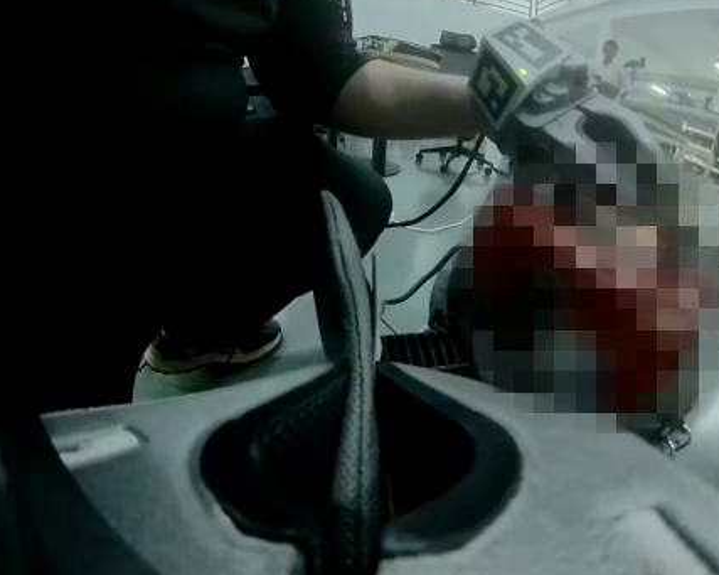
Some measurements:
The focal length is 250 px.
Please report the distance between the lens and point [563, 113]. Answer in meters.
Roughly 0.136 m.

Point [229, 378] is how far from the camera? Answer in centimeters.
Roughly 53.4 cm.

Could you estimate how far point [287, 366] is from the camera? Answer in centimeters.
Roughly 56.1 cm.

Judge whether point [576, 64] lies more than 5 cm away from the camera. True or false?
True.

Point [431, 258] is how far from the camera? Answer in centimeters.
Roughly 85.6 cm.

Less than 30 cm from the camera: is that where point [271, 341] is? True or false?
False.

